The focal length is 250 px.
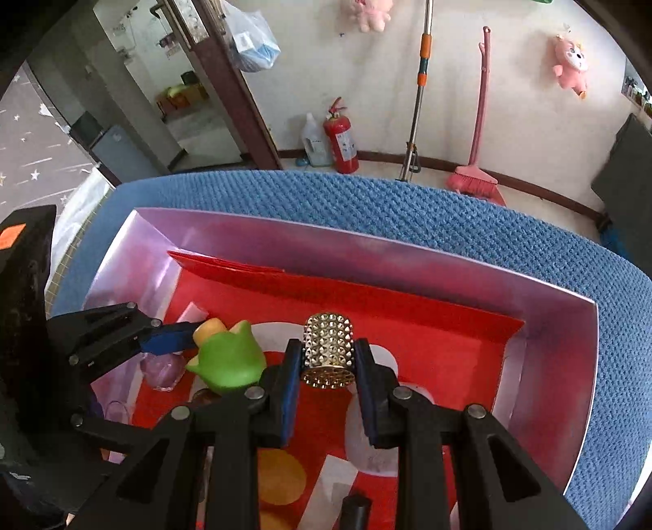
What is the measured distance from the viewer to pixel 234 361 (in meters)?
0.12

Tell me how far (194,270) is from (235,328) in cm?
8.9

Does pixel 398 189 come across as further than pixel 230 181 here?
No

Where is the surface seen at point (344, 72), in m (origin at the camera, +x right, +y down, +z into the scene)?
(0.074, -0.894, 0.782)

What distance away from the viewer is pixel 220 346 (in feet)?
0.40

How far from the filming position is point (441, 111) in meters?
0.79

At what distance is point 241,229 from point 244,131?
1.755 ft

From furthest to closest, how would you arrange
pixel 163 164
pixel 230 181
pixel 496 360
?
pixel 163 164, pixel 230 181, pixel 496 360

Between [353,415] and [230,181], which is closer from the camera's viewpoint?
[353,415]

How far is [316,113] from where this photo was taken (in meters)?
1.04

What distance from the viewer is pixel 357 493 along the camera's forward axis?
10.7 cm

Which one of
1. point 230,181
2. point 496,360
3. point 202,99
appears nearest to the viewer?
point 496,360

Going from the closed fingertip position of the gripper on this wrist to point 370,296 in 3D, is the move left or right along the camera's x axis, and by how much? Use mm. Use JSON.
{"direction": "right", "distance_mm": 22}

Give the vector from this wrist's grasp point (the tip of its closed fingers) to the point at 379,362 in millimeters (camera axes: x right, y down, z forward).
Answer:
(29, 9, 7)

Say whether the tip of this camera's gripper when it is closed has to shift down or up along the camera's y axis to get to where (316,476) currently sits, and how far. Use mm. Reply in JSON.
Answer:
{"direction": "down", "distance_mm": 80}

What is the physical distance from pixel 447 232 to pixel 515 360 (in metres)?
0.10

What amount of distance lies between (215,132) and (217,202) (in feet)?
8.11

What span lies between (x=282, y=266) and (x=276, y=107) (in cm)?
131.5

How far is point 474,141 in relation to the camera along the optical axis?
74.0cm

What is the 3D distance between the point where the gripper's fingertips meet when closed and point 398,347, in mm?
40

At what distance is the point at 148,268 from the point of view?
0.19 metres

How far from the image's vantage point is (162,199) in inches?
11.04

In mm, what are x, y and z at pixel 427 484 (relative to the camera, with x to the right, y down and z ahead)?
(24, 47, 41)

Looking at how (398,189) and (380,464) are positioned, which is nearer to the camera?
(380,464)

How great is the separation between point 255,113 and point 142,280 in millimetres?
486

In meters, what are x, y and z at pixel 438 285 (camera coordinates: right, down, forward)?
(0.051, 0.001, 0.107)

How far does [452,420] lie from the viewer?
66 millimetres
